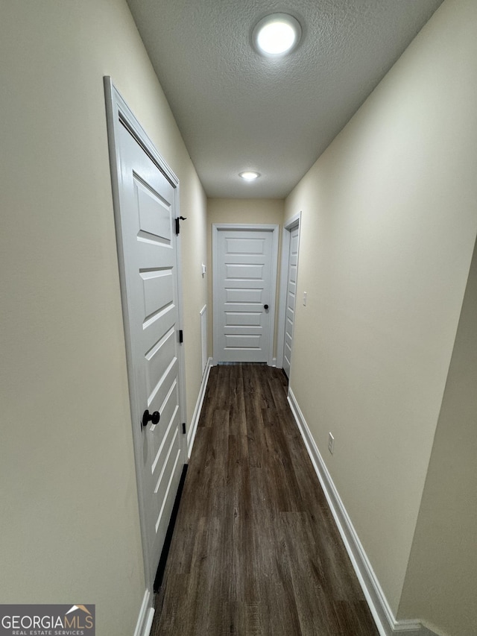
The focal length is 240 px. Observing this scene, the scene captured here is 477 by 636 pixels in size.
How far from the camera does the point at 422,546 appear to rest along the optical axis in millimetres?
922

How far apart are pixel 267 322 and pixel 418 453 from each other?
2898 millimetres

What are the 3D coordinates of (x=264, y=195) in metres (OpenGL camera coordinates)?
(0.35, 1.60, -3.19)

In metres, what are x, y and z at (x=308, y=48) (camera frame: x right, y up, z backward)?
(0.28, 1.09, -0.98)

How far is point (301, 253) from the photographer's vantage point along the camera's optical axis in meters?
2.52

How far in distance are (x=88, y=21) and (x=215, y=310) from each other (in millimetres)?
3090

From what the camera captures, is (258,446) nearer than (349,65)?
No

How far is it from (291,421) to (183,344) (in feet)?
4.85

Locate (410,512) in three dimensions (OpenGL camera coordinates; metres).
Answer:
(0.65, -0.74, -0.93)

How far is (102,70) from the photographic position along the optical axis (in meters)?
0.71

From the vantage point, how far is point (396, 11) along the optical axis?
2.74ft

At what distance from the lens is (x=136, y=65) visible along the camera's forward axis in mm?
921

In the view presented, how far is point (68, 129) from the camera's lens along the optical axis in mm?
569

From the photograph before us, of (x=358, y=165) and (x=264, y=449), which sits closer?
(x=358, y=165)

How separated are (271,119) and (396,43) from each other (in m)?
0.68

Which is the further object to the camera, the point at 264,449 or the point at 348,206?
the point at 264,449

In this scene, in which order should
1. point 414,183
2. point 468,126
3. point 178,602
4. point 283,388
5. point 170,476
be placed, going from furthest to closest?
point 283,388 → point 170,476 → point 178,602 → point 414,183 → point 468,126

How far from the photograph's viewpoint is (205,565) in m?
1.29

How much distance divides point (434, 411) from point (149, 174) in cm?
145

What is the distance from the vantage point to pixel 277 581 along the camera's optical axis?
1222mm

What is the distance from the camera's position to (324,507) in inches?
63.5

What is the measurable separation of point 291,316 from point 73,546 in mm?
3038

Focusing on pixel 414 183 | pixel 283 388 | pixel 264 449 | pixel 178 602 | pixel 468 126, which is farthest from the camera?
pixel 283 388
